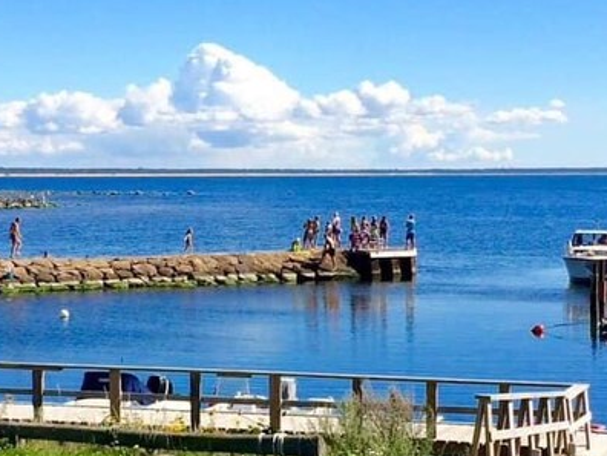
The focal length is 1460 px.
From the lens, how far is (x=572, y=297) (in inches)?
2232

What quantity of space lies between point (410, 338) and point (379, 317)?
240 inches

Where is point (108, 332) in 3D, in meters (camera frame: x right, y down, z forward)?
(-6.02, 3.22, 44.88)

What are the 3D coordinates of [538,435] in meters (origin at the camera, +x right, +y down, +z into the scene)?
(2.75, 2.41, 16.92)

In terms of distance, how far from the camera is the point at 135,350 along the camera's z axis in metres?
40.6

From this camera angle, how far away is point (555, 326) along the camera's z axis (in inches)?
1858

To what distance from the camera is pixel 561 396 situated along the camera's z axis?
17540 millimetres

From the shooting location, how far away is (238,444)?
641 inches

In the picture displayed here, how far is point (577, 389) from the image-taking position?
17869 millimetres

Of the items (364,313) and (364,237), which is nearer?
(364,313)

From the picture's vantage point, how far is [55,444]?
1747 cm

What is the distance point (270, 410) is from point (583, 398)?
4247 mm

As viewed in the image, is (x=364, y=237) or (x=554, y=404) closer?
(x=554, y=404)

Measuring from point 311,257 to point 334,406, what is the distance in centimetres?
4691

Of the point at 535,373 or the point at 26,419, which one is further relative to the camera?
the point at 535,373

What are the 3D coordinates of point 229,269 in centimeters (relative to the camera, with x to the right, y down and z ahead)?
(-317, 177, 6215)

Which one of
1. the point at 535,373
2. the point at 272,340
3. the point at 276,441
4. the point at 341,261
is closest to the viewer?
the point at 276,441

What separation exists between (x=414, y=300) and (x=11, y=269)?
16009mm

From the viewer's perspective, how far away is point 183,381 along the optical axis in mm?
31422

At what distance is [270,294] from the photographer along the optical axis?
5776cm

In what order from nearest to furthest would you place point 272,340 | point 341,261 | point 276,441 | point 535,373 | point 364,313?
point 276,441, point 535,373, point 272,340, point 364,313, point 341,261

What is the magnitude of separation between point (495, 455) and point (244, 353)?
78.7ft

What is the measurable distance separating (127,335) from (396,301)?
1448 cm
